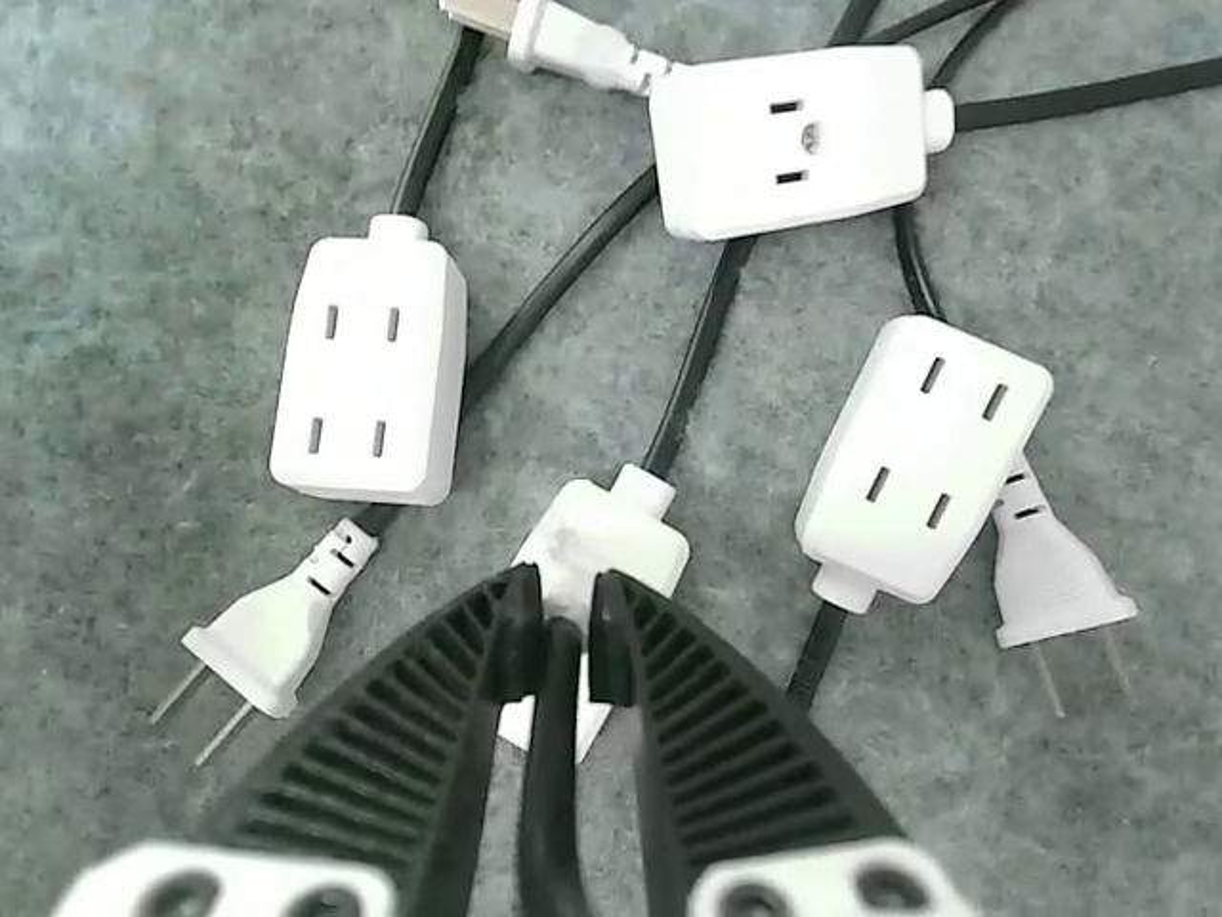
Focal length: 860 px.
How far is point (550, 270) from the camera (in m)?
0.178
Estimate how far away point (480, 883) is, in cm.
17.1
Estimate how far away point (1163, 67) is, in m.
0.179
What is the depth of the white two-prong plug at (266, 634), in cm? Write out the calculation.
True size ≈ 2.0 cm
Opposite edges: (240, 598), (300, 682)
Size in pixels = √((300 − 240)² + (682 − 598)²) = 103 px
Depth = focal length × true size / size in pixels = 860 × 2.0 / 103 = 16.7 cm
